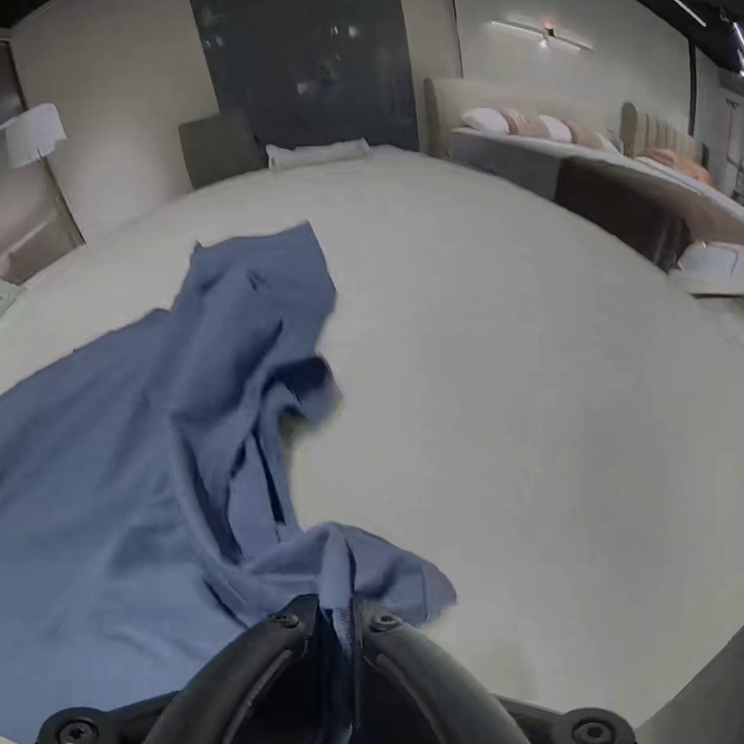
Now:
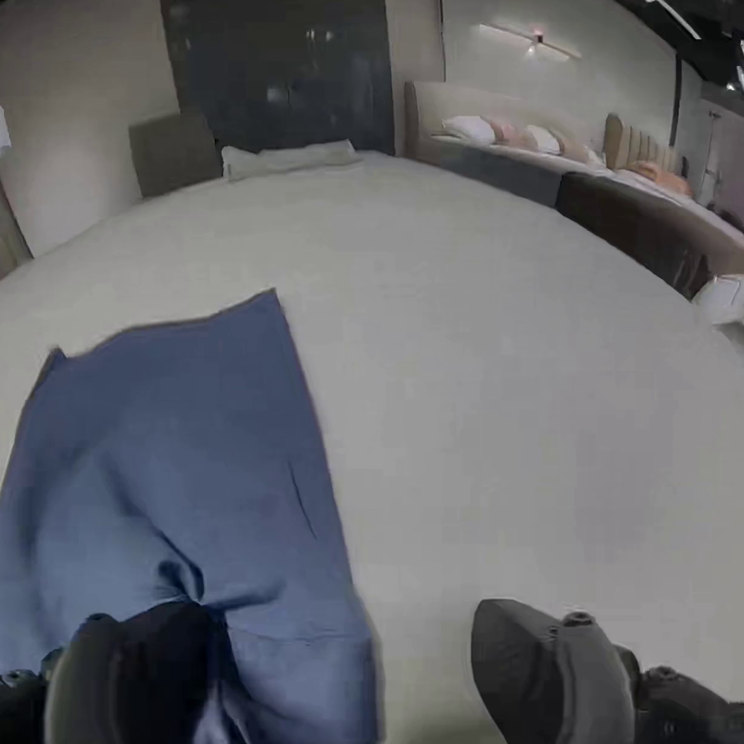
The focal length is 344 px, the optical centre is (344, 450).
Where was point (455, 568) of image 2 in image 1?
[375, 277]
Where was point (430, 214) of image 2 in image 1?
[408, 189]
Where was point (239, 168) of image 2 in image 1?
[281, 161]
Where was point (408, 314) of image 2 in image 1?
[376, 227]
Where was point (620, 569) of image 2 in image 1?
[449, 281]
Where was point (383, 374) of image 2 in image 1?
[359, 243]
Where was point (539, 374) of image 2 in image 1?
[432, 240]
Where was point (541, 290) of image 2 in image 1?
[455, 217]
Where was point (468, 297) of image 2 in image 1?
[409, 221]
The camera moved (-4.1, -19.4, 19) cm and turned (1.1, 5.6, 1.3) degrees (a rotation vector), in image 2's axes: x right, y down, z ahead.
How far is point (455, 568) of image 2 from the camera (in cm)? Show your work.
Match in image 1: (375, 277)
Lens distortion: too large to triangulate
Depth by eye ≈ 10.7 cm
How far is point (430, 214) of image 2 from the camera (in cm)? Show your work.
Match in image 1: (408, 189)
Lens distortion: too large to triangulate
Depth by eye ≈ 31.7 cm
